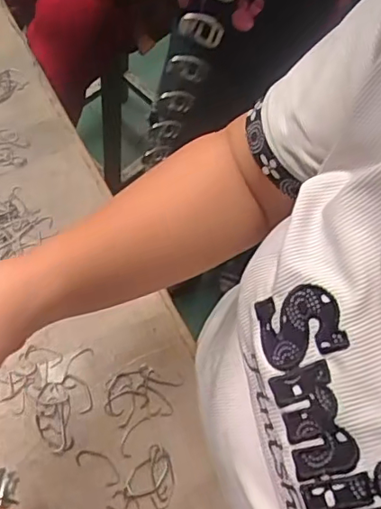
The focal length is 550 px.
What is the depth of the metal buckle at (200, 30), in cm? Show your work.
Endpoints: (180, 18), (222, 39)
Actual size ≈ 4.1 cm
Size in pixels = √((222 - 180)² + (39 - 18)²) = 47 px
Depth = focal length · actual size / size in pixels = 550 · 4.1 / 47 = 48.0 cm
